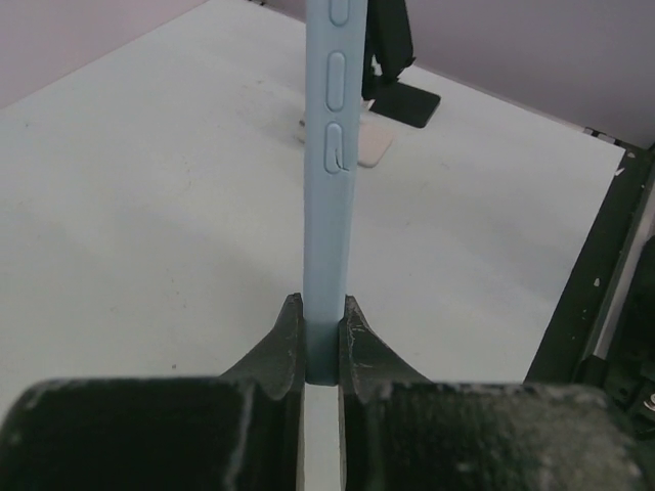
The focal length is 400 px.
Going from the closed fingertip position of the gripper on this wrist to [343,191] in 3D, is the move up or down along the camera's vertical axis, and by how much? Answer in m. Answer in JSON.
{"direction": "up", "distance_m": 0.031}

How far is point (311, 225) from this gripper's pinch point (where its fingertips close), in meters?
0.055

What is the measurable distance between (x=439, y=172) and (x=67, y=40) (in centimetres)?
54.2

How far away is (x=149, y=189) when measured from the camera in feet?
1.484

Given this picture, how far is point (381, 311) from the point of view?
1.220 ft

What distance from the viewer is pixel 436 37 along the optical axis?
620 millimetres

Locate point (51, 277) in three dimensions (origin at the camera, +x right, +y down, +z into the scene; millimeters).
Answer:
(-273, 28, 387)

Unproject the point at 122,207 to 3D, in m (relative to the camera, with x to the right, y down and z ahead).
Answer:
(-0.230, -0.046, 0.438)

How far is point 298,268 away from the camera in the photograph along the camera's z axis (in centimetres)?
39.7

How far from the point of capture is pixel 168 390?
0.034 metres

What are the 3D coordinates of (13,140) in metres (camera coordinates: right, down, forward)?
(-0.396, -0.135, 0.495)

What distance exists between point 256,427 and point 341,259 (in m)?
0.065

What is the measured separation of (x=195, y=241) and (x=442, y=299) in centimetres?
25.4

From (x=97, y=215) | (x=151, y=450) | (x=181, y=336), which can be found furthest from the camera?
(x=97, y=215)

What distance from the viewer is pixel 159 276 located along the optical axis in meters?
0.389

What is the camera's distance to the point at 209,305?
1.223ft

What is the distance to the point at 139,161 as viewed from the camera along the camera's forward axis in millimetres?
478

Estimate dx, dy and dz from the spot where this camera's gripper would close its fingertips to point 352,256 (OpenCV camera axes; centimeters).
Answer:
(2.4, -1.0, 25.6)

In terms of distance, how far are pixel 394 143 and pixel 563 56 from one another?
0.901 ft

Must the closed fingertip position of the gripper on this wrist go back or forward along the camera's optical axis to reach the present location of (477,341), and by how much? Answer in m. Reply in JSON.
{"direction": "forward", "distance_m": 0.208}

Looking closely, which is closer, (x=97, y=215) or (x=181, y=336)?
(x=181, y=336)

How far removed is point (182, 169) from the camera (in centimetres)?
47.2

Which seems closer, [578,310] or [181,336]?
[181,336]

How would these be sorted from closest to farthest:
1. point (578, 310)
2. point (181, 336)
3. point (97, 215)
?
point (181, 336) → point (578, 310) → point (97, 215)

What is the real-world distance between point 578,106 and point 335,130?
62.1 centimetres

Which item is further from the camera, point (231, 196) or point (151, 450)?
point (231, 196)

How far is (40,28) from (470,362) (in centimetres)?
66.0
